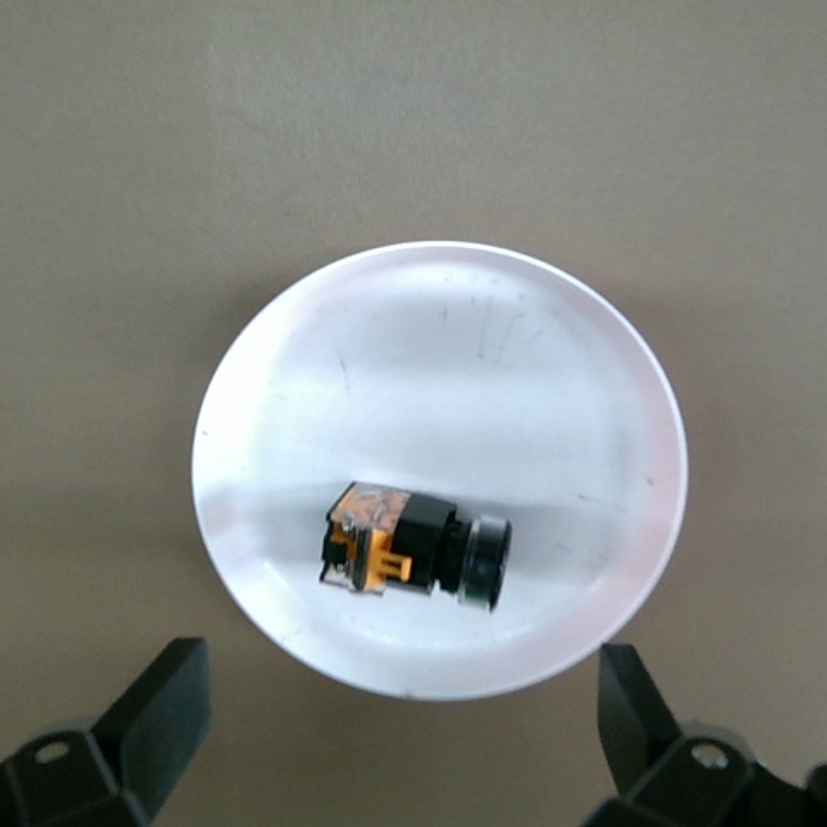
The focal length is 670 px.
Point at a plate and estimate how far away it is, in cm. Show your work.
Location: (455, 371)
Edges: (193, 470), (686, 470)
Size in the image = 686 - 193 = 493 px
Real size ≈ 18.5 cm
Distance from the camera = focal length · real size / size in the image = 670 · 18.5 / 493 = 25.1 cm
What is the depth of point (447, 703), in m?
0.30
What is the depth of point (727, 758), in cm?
10.2
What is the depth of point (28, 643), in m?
0.29
